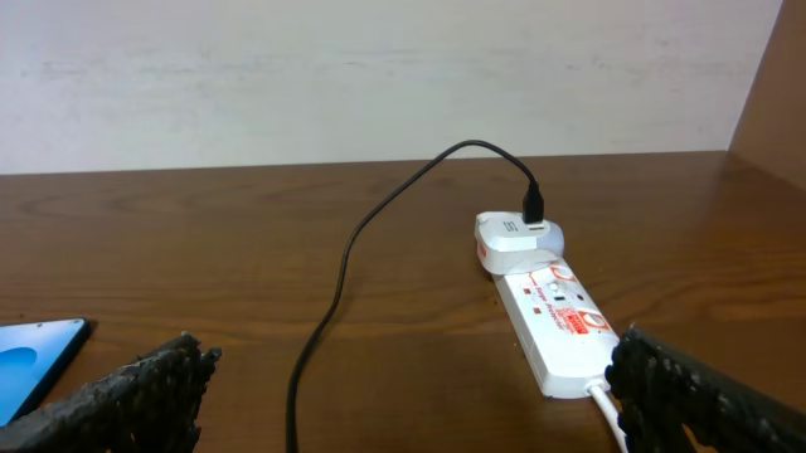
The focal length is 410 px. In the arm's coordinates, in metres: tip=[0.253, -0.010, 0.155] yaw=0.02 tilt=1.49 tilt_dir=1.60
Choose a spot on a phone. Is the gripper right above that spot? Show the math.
Phone: pixel (40, 345)
Going straight down, the gripper lands: below the image
Offset right in the image ≈ -0.282 m
Offset up in the image ≈ 0.156 m
Image right, in the arm's axes = (cos(yaw), sin(yaw)) = (cos(0.02), sin(0.02)) = (1.000, 0.020)
Image up, in the arm's axes = (-sin(yaw), cos(yaw)) = (-0.020, 1.000)
Move = offset right * image right + offset up * image up = -0.282 * (1.000, 0.020) + 0.156 * (-0.020, 1.000) = (-0.285, 0.150) m
Goal = tip + move = (0.253, -0.010) + (-0.285, 0.150) = (-0.032, 0.140) m
Length of the move = sqrt((-0.285)^2 + 0.150^2) = 0.322 m
Lined up (within 0.02 m)? 0.322 >= 0.02, so no
